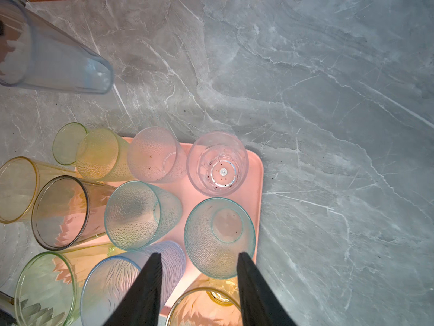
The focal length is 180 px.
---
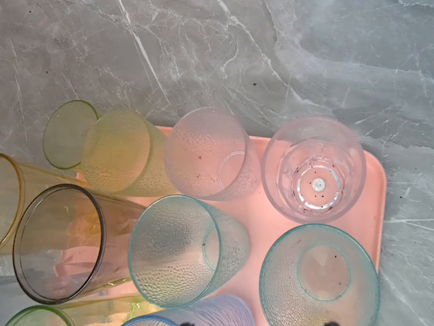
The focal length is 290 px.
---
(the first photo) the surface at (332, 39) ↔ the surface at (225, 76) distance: 20.6 centimetres
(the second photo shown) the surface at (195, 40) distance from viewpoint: 42.0 centimetres
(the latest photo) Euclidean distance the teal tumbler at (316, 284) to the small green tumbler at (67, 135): 30.2 centimetres
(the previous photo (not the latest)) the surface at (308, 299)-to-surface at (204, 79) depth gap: 9.4 centimetres
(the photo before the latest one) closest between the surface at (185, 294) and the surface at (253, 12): The surface at (185, 294)
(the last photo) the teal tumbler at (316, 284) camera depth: 19.0 centimetres
